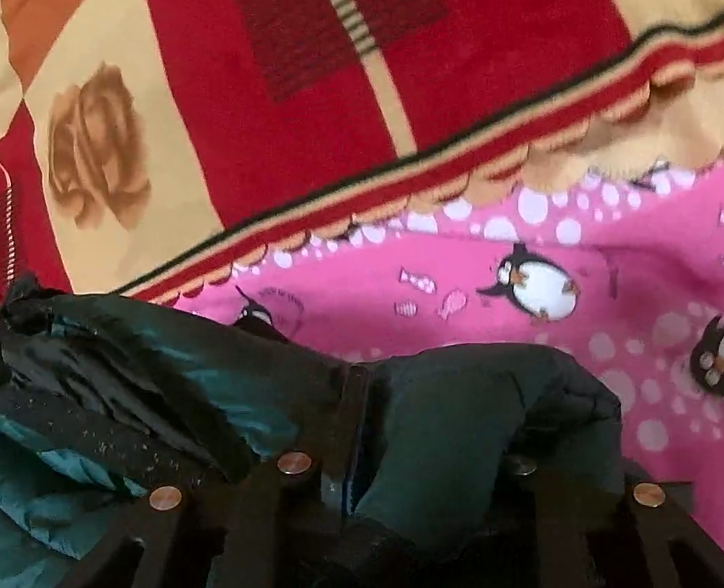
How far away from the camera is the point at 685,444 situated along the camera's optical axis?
0.120 m

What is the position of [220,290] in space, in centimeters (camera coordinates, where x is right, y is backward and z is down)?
(-11.1, -32.1, -0.2)

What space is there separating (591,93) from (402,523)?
0.197 meters

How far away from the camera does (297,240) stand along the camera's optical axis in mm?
276

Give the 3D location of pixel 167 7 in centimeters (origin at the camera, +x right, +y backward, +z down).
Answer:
(-14.8, -23.4, -20.5)

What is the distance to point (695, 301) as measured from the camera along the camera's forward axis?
5.89 inches

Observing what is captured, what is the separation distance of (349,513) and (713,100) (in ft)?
0.728

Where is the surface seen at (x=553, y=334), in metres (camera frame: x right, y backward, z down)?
(0.095, -0.196, 0.021)

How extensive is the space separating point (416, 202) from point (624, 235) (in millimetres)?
117

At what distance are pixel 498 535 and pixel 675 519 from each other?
3.6cm

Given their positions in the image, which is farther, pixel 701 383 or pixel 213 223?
pixel 213 223

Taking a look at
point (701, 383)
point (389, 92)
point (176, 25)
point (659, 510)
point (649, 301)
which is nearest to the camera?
point (659, 510)

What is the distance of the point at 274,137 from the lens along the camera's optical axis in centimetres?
24.7

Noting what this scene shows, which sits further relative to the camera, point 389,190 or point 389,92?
point 389,190

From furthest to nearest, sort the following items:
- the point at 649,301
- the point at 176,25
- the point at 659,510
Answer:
the point at 176,25 > the point at 649,301 > the point at 659,510

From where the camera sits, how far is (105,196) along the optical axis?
1.079ft

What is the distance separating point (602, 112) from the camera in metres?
0.167

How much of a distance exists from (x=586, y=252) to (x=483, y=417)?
15.0 centimetres

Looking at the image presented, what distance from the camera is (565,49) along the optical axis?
16.2 centimetres

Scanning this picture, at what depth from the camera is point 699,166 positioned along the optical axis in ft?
0.505

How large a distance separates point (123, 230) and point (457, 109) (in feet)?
0.974

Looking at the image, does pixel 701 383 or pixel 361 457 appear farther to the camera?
pixel 701 383

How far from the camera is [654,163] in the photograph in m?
0.167
